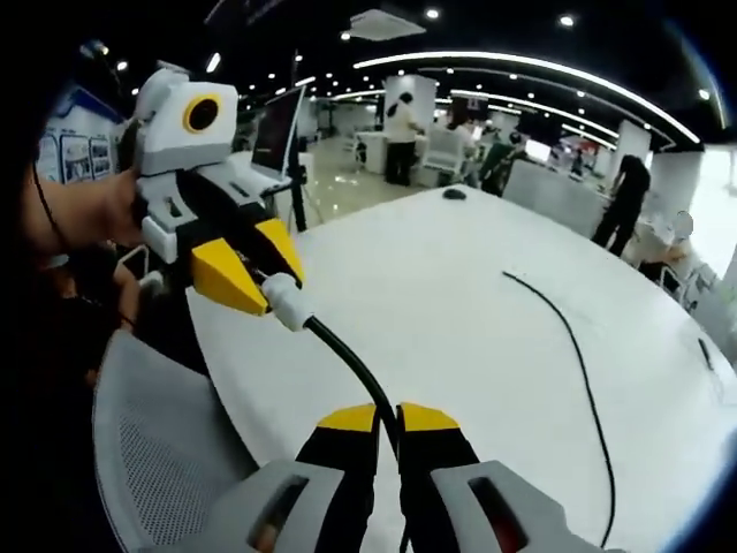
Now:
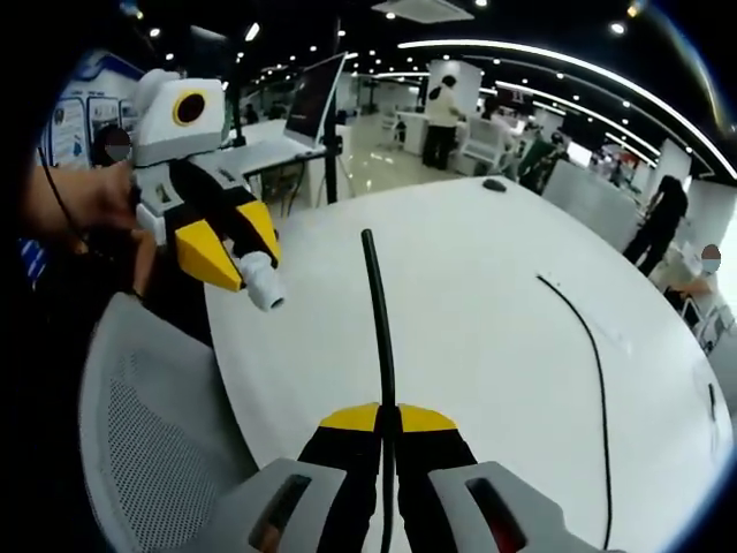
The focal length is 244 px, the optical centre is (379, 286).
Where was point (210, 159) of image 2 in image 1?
moved
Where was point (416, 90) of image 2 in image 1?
[373, 108]
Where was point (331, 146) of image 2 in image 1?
[295, 177]
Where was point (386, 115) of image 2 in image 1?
[346, 137]
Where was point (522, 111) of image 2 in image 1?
[478, 116]
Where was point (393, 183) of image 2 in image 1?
[359, 204]
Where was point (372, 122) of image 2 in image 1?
[333, 146]
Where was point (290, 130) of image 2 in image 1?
[256, 164]
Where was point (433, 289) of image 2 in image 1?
[408, 299]
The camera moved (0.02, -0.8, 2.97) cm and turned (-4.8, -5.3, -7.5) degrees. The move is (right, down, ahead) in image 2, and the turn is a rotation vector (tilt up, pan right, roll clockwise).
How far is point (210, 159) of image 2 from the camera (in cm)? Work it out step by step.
Match in image 1: it moved, so can't triangulate
Depth by eye ≈ 13.8 cm
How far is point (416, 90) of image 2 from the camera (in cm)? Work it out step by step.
Match in image 1: (373, 108)
Lens distortion: too large to triangulate
Depth by eye ≈ 411.5 cm
